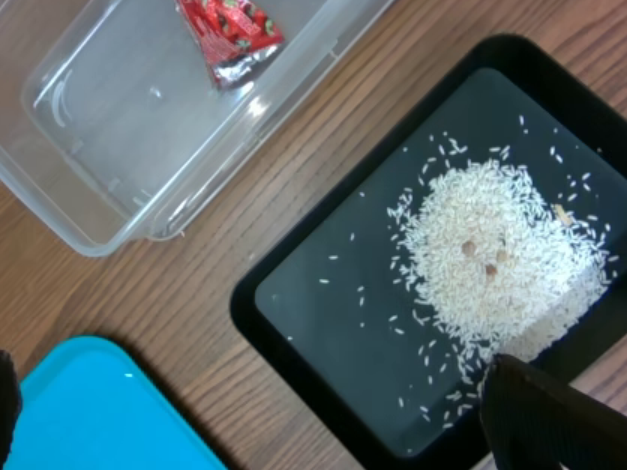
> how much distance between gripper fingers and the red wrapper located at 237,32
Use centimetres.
Approximately 31.2 cm
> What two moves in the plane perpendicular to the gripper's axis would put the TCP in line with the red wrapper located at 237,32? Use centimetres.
Left 1.0 cm / up 3.5 cm
